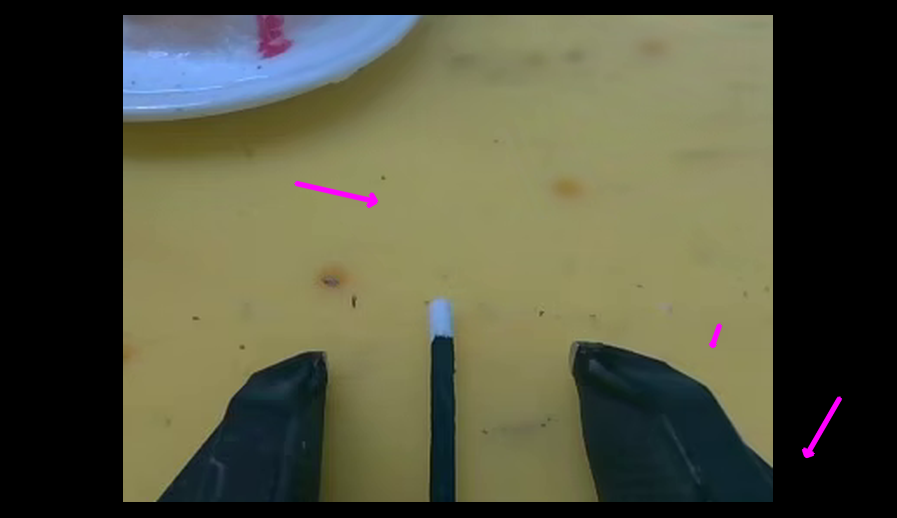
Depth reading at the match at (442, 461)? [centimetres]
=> 9.3 cm
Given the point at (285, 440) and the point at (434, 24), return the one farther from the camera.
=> the point at (434, 24)
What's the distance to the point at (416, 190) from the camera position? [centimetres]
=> 13.4 cm
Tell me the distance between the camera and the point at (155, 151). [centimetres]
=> 13.8 cm
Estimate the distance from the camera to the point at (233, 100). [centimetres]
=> 13.2 cm
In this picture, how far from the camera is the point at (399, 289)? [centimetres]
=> 11.5 cm
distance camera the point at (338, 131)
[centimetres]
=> 14.7 cm
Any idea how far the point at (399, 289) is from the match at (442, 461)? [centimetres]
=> 3.3 cm
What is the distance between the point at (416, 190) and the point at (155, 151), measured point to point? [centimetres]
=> 5.6 cm
